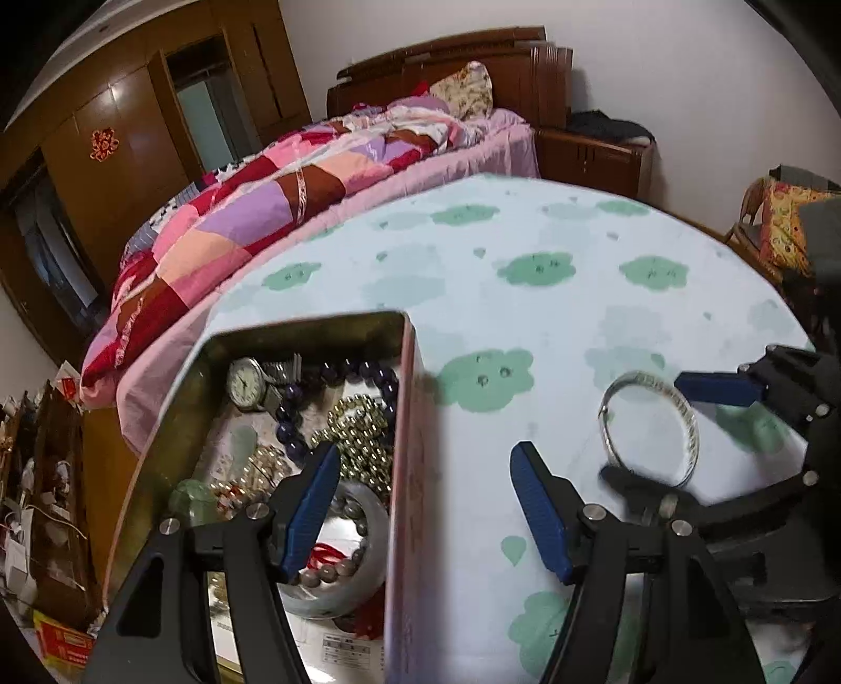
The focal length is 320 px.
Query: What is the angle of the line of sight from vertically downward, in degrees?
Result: 43
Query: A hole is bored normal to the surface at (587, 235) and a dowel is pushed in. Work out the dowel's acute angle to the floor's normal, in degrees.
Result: 0
